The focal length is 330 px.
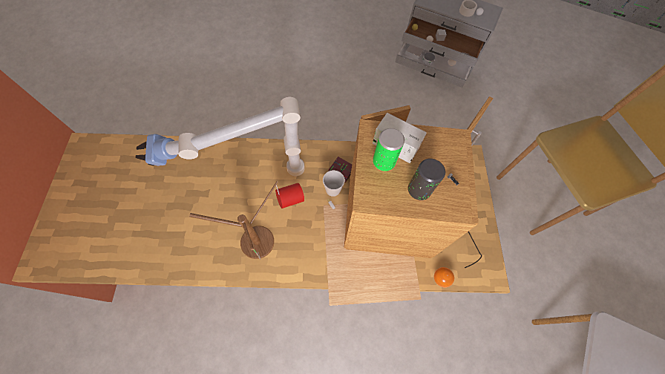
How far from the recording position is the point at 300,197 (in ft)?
3.918

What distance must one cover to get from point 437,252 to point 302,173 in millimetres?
607

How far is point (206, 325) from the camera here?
1708 mm

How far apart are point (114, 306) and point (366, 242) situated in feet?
4.738

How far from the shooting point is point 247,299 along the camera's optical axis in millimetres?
1766

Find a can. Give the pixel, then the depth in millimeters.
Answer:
(426,179), 804 millimeters

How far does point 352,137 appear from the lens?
2.203m

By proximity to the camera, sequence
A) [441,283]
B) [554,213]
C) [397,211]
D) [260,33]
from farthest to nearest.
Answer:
1. [260,33]
2. [554,213]
3. [441,283]
4. [397,211]

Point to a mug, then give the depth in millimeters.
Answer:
(289, 195), 1177 millimeters

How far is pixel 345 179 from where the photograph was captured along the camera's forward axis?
4.434 feet

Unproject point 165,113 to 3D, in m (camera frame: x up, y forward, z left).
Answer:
(0.496, 2.245, 1.118)

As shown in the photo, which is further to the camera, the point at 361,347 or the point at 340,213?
the point at 361,347

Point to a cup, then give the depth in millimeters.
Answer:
[333, 182], 1363 millimeters

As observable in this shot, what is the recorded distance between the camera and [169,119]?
2.223m

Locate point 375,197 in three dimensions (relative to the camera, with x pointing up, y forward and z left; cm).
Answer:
(-2.9, 91.1, -11.8)

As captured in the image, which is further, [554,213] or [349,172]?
[554,213]

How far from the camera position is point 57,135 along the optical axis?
136.2 centimetres

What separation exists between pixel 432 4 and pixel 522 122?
3.281ft

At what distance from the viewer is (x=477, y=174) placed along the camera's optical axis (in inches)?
55.39

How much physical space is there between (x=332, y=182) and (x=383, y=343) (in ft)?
2.990
